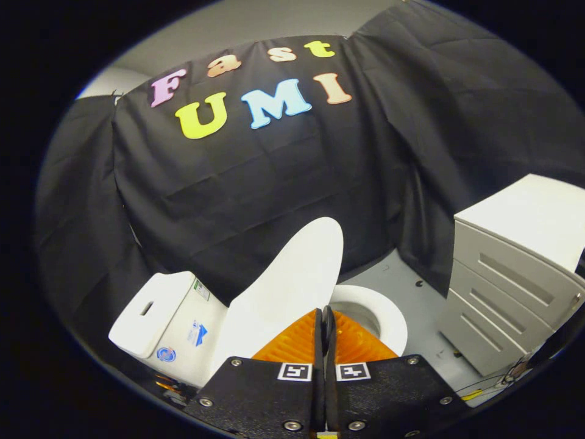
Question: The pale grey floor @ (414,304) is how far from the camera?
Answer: The estimated depth of the pale grey floor @ (414,304) from the camera is 701 millimetres.

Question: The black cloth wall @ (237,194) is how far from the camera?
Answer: The estimated depth of the black cloth wall @ (237,194) from the camera is 1023 millimetres.

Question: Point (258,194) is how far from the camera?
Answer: The estimated depth of point (258,194) from the camera is 1034 millimetres.

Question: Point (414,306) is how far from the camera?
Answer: The estimated depth of point (414,306) from the camera is 689 millimetres.

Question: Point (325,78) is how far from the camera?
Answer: The estimated depth of point (325,78) from the camera is 928 millimetres.

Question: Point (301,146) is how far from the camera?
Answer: The estimated depth of point (301,146) from the camera is 1007 millimetres.

